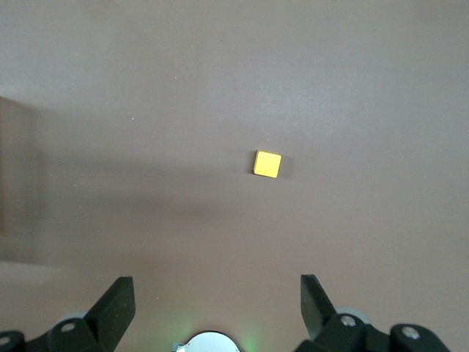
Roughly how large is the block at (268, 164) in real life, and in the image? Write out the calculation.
True size ≈ 5.4 cm
Opposite edges: (254, 162), (279, 166)
Apparent size = √((279 - 254)² + (166 - 162)²) = 25 px
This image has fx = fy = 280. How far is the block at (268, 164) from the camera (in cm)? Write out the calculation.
Distance from the camera = focal length × true size / apparent size = 280 × 5.4 / 25 = 60.5 cm
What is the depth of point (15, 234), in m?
0.714
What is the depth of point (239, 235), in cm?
69.6
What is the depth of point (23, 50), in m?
0.637
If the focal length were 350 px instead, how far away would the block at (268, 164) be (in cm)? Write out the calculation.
Distance from the camera = focal length × true size / apparent size = 350 × 5.4 / 25 = 75.6 cm
